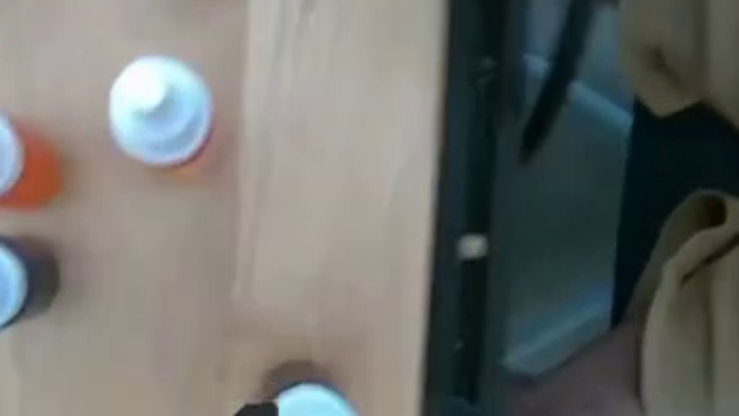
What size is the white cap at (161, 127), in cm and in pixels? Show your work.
Physical size ≈ 1.8 cm
Endpoints: (161, 58), (161, 165)
Apparent size = 165 - 58 = 107 px
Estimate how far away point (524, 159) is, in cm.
15.2
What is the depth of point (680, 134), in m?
0.539
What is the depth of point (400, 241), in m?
0.151
